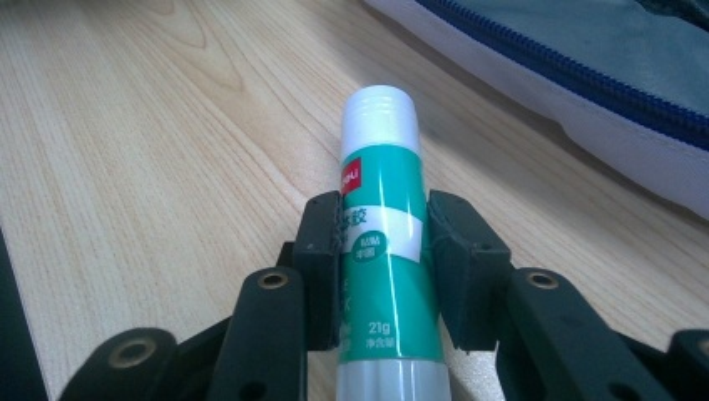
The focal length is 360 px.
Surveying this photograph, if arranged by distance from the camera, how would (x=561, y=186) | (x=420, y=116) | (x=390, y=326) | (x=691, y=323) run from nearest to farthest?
(x=390, y=326) → (x=691, y=323) → (x=561, y=186) → (x=420, y=116)

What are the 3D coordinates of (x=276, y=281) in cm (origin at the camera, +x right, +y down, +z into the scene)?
(-1.5, 1.6, 6.9)

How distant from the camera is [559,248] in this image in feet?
0.364

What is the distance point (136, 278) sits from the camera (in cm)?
11.2

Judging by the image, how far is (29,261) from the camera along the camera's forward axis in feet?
0.382

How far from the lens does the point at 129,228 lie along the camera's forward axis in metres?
0.121

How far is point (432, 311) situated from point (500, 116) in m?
0.094

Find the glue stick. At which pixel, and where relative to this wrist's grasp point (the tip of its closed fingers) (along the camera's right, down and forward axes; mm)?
[385,251], offset (-2, 5, -32)

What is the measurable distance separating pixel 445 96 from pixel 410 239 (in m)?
0.087

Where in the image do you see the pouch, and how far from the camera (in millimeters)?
[584,76], 95 millimeters

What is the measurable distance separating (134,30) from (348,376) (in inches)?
7.80

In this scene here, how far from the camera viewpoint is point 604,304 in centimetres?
10.2

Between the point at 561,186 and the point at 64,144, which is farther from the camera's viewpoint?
the point at 64,144

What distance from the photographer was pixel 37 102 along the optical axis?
6.18 inches

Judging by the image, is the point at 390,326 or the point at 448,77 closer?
the point at 390,326

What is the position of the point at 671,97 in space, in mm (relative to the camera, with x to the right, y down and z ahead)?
(116, -37, 131)

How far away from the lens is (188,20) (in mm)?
186

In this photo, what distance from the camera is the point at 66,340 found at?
0.103 m

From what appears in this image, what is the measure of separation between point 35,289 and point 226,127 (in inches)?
3.17
